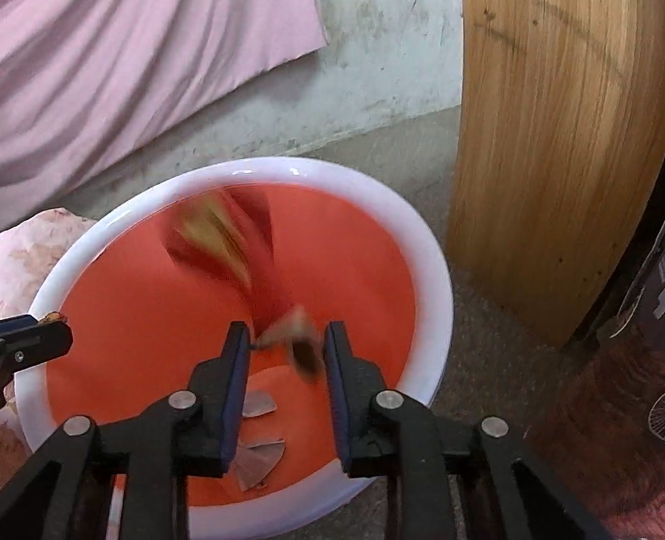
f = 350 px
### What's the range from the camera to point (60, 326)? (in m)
Somewhere near 0.127 meters.

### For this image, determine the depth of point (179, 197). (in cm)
Its depth is about 27.3 centimeters.

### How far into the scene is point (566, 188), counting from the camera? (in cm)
Roughly 47.0 centimeters from the viewpoint.

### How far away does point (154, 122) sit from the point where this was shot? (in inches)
Close to 33.9 inches.

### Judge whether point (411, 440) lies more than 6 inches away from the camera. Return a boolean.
false

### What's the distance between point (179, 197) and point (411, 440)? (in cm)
Just about 27.1 centimeters.

